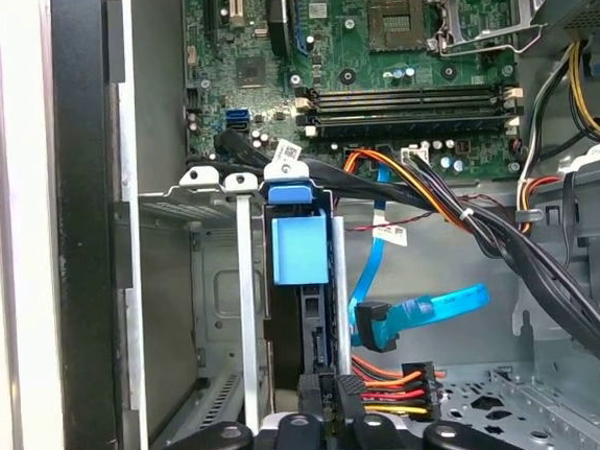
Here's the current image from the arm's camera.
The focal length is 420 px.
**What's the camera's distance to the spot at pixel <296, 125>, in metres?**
0.303

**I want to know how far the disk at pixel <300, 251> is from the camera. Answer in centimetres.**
16.0

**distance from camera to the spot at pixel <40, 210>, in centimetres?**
32.6

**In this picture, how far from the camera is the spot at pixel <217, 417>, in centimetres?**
21.6

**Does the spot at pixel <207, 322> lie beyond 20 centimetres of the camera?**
Yep.

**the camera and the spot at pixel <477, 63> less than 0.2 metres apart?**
Nope.

